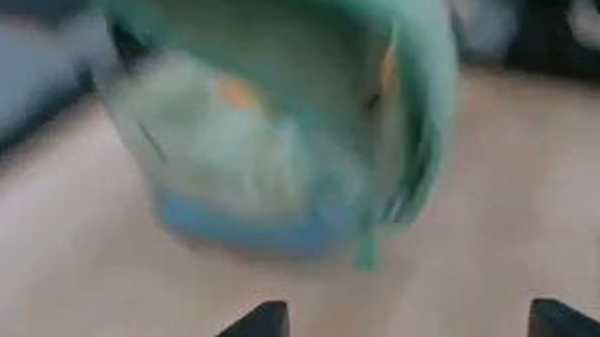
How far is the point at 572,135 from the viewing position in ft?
1.772

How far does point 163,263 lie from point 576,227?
0.946 ft

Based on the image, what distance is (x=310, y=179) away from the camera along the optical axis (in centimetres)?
37.1

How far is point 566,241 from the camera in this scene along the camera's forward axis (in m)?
0.433

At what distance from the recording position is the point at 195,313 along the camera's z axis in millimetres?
403

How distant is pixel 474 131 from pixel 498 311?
20.9 centimetres

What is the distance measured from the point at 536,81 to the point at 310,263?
325 millimetres

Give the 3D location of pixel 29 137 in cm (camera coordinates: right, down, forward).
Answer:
(-22.8, -2.5, 57.3)

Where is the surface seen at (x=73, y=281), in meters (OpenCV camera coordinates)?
(-0.148, 0.075, 0.434)

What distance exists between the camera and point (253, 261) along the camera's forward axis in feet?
1.438

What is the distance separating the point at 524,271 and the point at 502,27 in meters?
0.327

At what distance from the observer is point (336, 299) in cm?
40.5

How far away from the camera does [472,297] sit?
39.7cm

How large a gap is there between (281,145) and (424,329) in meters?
0.139

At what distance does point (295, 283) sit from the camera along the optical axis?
16.45 inches

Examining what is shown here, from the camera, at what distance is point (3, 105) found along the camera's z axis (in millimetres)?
2410

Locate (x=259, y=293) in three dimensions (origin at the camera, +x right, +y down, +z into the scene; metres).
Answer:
(-0.025, 0.080, 0.414)

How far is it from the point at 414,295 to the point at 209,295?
0.427 feet
